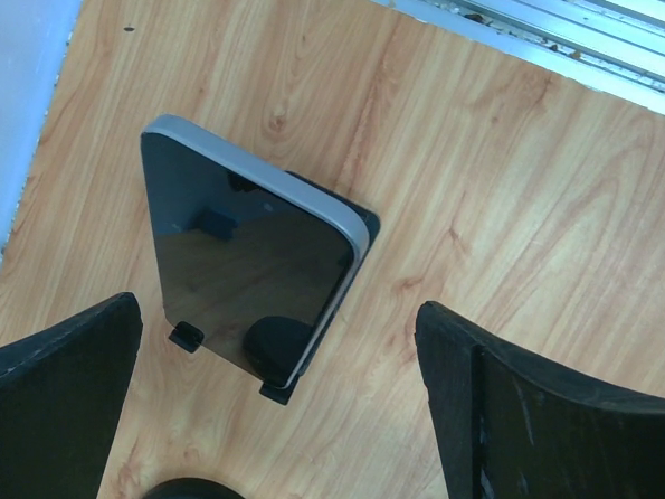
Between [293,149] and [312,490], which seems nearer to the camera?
[293,149]

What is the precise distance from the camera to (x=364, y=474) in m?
0.308

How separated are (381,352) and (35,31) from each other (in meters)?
0.297

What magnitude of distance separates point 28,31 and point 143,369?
0.230 metres

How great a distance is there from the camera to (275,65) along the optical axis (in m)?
0.286

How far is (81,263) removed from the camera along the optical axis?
31.8 cm

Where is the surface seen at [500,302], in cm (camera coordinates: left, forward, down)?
(-9.6, 28.5, 3.1)

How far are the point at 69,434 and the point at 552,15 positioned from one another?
1.038 ft

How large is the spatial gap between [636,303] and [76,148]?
354 mm

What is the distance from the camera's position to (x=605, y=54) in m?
0.283

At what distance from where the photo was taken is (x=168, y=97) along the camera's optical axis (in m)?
0.296

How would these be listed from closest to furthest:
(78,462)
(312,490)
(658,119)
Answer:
(78,462), (658,119), (312,490)

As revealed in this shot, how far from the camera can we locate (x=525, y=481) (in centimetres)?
7.7

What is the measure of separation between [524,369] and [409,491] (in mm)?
253

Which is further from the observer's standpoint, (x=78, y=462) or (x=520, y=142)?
(x=520, y=142)

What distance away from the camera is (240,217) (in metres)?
0.138

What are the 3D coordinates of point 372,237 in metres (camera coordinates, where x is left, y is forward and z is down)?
(-0.023, 0.287, -0.007)

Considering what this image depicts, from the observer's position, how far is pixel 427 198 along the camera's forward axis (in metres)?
0.284

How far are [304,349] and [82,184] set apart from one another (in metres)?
0.219

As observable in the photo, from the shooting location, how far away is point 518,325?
285 millimetres

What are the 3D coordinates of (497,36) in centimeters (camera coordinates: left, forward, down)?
(-9.4, 28.1, -12.2)

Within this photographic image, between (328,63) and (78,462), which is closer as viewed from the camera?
(78,462)

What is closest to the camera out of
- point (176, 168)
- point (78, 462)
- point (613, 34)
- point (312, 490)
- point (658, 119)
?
point (78, 462)
